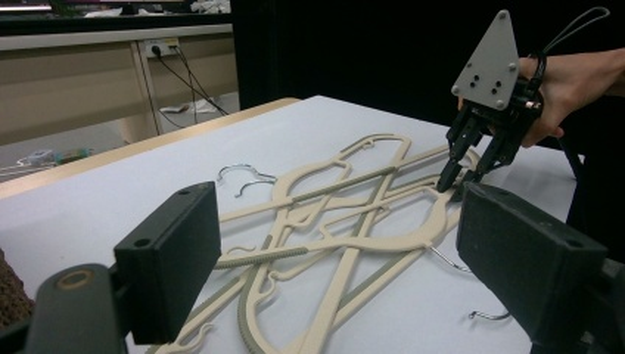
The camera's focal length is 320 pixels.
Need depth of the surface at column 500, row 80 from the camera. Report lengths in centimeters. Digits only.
29.3
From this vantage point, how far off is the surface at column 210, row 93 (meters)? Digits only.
1.796
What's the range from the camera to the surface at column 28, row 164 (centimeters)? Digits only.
168.8
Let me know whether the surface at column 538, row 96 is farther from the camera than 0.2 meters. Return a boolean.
True
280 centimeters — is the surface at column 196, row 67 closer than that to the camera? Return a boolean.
True
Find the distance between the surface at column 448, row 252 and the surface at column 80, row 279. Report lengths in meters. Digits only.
0.302
